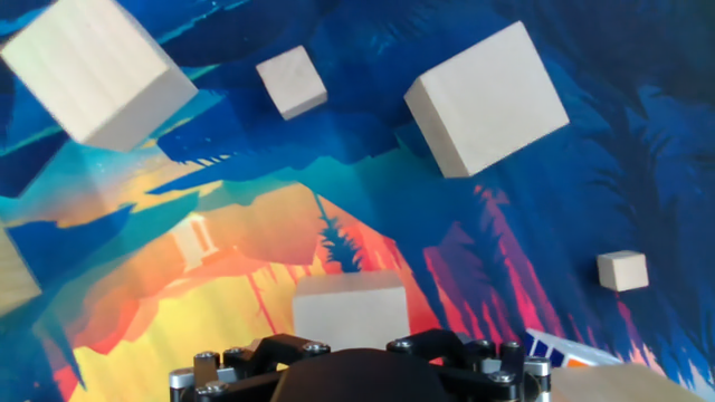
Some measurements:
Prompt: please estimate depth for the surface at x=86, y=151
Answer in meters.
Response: Roughly 0.309 meters.

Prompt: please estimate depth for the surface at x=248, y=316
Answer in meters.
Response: Roughly 0.316 meters.

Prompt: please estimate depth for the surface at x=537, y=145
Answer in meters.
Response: Roughly 0.321 meters.

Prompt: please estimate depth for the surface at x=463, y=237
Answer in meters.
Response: Roughly 0.320 meters.

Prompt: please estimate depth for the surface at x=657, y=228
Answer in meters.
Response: Roughly 0.325 meters.

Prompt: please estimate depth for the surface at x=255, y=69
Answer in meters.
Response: Roughly 0.312 meters.

